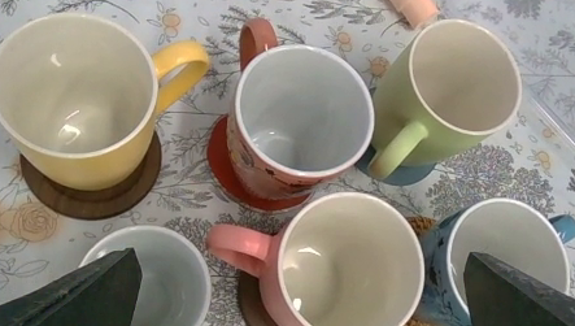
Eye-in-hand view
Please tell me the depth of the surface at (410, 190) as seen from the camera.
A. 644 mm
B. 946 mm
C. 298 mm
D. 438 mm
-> D. 438 mm
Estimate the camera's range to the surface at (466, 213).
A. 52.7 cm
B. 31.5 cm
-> B. 31.5 cm
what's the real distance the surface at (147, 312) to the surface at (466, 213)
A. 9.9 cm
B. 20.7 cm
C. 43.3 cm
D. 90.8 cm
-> B. 20.7 cm
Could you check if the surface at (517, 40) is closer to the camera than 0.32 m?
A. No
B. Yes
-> A. No
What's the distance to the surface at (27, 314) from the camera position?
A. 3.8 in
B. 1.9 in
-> A. 3.8 in
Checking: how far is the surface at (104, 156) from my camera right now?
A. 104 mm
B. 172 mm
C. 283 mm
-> C. 283 mm
